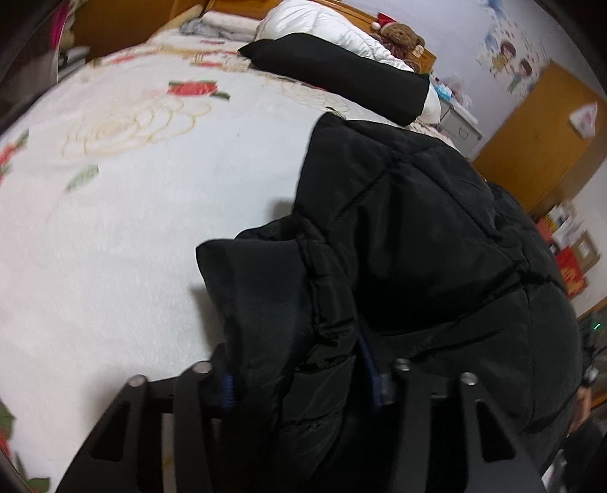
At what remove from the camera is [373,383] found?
2.80 inches

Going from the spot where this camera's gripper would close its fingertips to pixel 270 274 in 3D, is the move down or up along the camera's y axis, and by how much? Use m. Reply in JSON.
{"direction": "up", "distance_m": 0.029}

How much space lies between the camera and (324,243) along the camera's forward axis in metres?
0.108

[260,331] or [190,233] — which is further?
[190,233]

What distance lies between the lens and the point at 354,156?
0.120m

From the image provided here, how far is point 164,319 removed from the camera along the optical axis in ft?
0.351

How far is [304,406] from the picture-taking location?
0.075 metres

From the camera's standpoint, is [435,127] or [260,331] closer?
[260,331]

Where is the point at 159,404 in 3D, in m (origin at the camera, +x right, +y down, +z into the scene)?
(-0.051, 0.052, 0.061)

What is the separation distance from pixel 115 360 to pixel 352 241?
0.138 meters

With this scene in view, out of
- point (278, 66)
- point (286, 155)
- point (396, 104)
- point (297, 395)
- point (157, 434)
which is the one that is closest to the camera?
point (157, 434)

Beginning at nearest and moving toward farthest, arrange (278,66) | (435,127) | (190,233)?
1. (190,233)
2. (278,66)
3. (435,127)

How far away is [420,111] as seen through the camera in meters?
0.549

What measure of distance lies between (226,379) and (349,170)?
0.380 feet

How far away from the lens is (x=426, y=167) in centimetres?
11.4

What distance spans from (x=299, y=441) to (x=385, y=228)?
103 millimetres

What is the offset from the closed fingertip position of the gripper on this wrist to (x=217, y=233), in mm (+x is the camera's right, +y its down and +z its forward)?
(-56, -53, 19)

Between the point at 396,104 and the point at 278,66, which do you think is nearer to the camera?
the point at 278,66

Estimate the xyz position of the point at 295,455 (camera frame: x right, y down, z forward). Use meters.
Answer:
(-0.002, 0.071, 0.063)

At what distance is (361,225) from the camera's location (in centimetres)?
11.3

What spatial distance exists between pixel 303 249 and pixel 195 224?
8.6 cm

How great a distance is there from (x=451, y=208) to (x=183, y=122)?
271 millimetres

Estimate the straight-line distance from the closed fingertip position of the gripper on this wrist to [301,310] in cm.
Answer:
4.1

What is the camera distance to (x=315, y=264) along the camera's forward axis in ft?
0.331

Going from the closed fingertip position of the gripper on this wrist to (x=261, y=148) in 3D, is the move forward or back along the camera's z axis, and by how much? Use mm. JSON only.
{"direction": "forward", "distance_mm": 93}

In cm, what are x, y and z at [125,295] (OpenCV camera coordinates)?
(-9.9, 2.0, 10.3)

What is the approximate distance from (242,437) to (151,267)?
0.105 meters
